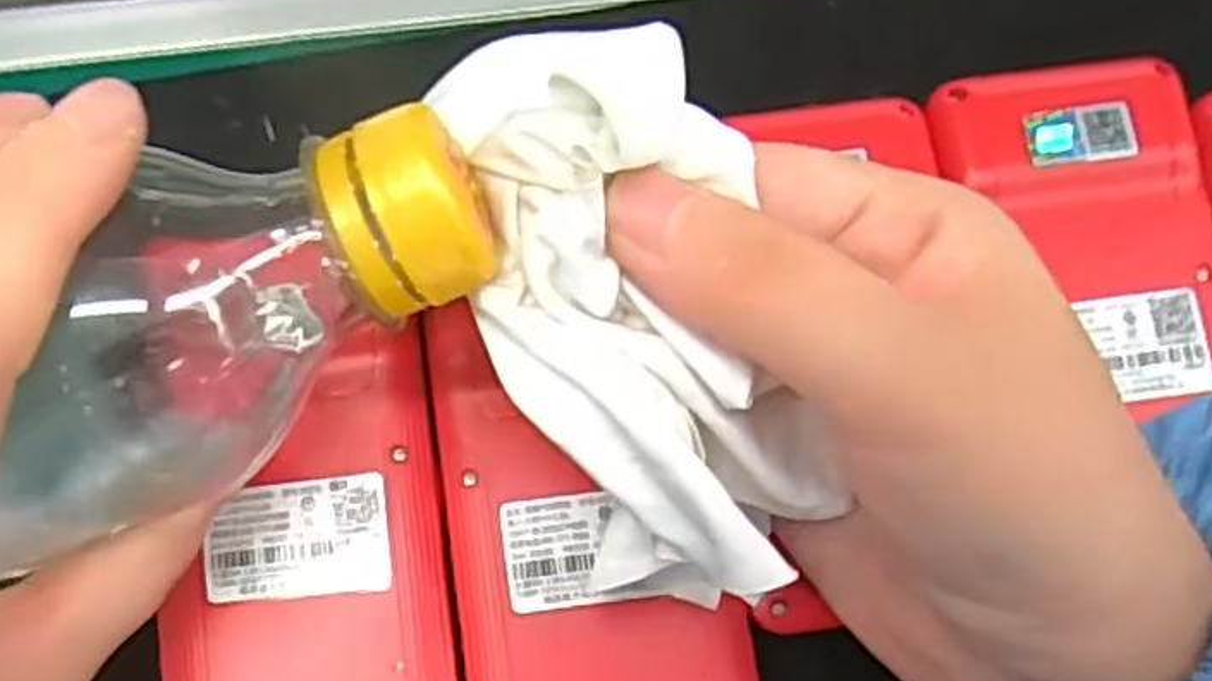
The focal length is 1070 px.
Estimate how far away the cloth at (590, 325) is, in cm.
17.5
